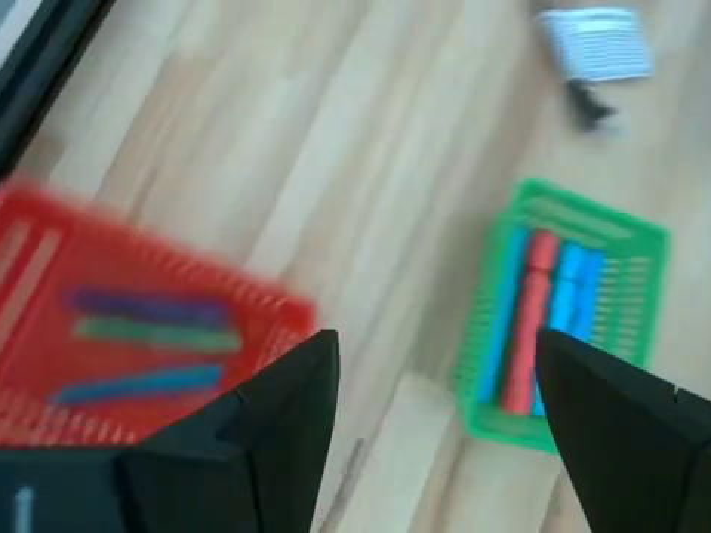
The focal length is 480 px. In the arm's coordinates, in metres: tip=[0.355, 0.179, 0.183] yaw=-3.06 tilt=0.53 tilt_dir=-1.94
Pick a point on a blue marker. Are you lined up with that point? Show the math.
Blue marker: pixel (514, 259)
Where the gripper would land: (337, 340)
Gap right in the image ≈ 0.116 m
Gap up in the image ≈ 0.052 m
Image right, in the arm's axes = (cos(yaw), sin(yaw)) = (cos(-3.06), sin(-3.06)) = (-0.997, -0.082)
Image up, in the arm's axes = (-sin(yaw), cos(yaw)) = (0.082, -0.997)
Move = gap right × image right + gap up × image up = 0.116 × (-0.997, -0.082) + 0.052 × (0.082, -0.997) = (-0.111, -0.061) m
Goal = tip + move = (0.355, 0.179) + (-0.111, -0.061) = (0.244, 0.118) m
Distance to move = √((-0.111)² + (-0.061)²) = 0.127 m
Lined up (within 0.02 m)? 0.127 ≥ 0.02, so no
